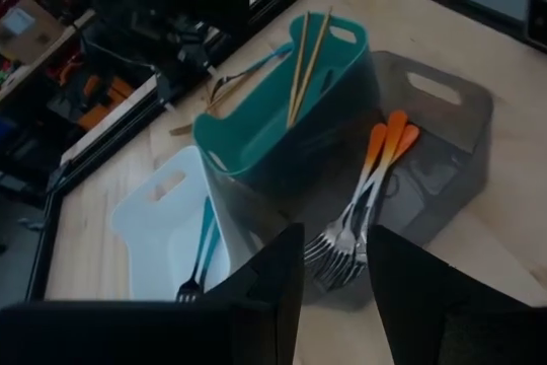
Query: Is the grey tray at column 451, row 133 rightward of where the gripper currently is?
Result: Yes.
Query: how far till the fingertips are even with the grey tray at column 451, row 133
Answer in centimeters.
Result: ~19.3 centimetres.
